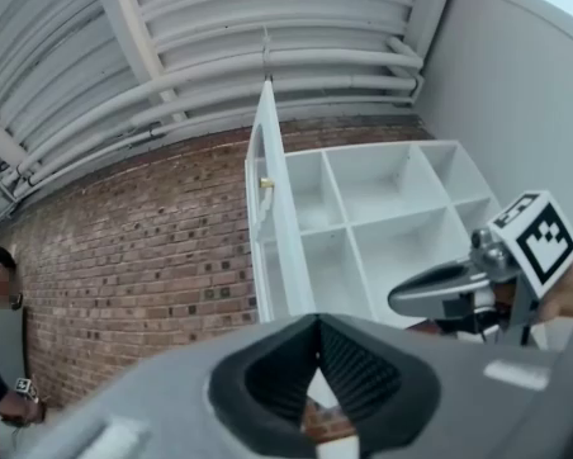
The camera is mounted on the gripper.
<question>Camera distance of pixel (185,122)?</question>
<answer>The camera is 1124 mm from pixel (185,122).</answer>
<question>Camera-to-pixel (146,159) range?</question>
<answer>I'd estimate 1255 mm.</answer>
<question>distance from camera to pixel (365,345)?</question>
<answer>Its depth is about 69 mm.</answer>
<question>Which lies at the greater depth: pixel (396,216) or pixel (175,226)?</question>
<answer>That would be pixel (175,226).</answer>
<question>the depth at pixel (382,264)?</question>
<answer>Depth: 742 mm.</answer>
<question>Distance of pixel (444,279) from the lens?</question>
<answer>That's 186 mm.</answer>
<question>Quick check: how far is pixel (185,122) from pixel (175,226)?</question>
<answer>It comes to 717 mm.</answer>
